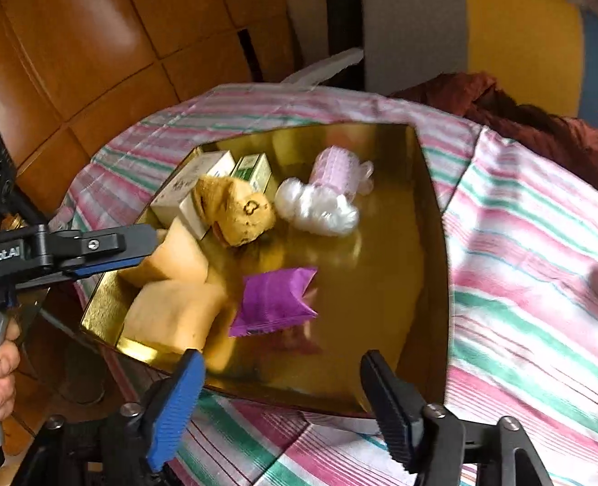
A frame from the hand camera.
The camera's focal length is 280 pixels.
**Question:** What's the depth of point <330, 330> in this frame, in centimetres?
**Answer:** 19.4

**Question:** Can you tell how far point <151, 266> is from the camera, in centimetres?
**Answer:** 20.4

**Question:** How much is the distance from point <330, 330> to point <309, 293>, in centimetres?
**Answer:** 3.6

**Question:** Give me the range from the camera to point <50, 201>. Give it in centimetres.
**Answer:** 61.0

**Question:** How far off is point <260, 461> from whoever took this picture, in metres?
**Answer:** 0.139

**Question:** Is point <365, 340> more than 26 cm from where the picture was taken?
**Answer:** nope

